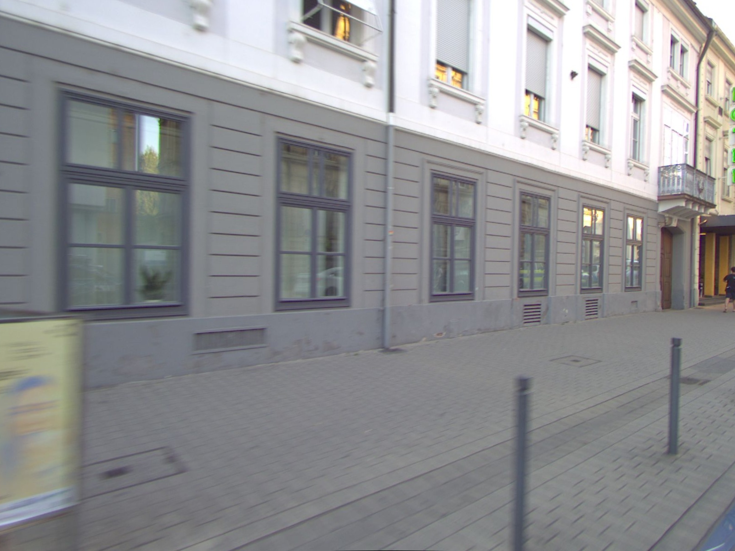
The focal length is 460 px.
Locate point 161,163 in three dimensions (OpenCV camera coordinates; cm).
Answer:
(-278, -146, 631)

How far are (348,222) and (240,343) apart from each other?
8.24 ft

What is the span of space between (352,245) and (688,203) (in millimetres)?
14674

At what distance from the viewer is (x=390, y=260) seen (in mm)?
7896

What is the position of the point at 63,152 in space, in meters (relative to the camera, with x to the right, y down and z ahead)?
(-3.64, -1.42, 5.66)

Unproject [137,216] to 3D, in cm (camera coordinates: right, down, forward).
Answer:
(-299, -74, 610)

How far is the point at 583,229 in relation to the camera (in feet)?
40.9

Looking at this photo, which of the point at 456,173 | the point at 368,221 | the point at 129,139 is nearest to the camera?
the point at 129,139

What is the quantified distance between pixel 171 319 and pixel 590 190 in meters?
11.4

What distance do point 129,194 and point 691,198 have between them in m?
17.8

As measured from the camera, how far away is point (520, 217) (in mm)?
12409

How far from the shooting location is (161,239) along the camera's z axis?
6.34 metres

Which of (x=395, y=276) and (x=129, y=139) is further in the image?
(x=395, y=276)

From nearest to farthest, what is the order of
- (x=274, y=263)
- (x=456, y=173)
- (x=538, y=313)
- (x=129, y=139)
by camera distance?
(x=129, y=139) → (x=274, y=263) → (x=456, y=173) → (x=538, y=313)

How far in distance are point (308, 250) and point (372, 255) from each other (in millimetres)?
1250

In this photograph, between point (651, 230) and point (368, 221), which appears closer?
point (368, 221)

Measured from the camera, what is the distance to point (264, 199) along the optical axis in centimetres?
658

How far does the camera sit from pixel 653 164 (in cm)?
1528

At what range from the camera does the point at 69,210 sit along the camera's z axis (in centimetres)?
539

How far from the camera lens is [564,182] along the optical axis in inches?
462

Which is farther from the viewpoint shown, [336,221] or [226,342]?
[336,221]

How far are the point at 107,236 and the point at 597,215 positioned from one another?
41.9 feet

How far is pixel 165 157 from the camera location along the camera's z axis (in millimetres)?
6329
